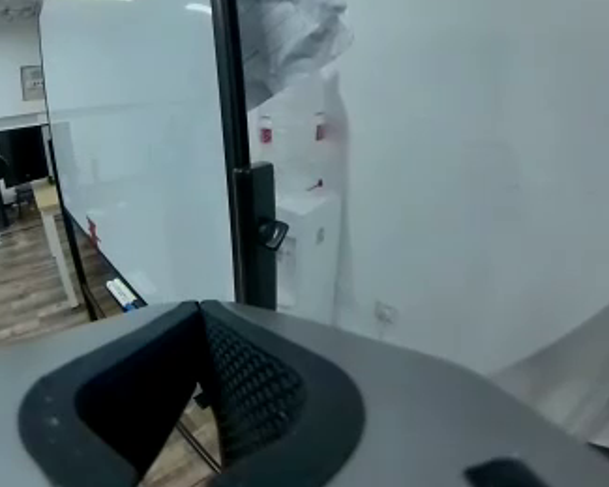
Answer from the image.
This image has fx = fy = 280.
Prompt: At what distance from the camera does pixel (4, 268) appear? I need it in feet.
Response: Approximately 5 feet.

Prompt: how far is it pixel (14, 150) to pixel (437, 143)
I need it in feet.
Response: Approximately 9 feet.

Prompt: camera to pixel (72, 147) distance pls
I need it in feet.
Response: Approximately 2 feet.

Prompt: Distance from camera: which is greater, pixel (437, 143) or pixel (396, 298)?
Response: Pixel (396, 298).

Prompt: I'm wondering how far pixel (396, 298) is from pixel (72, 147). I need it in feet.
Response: Approximately 4 feet.

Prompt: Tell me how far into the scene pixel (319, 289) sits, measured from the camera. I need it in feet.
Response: Approximately 4 feet.

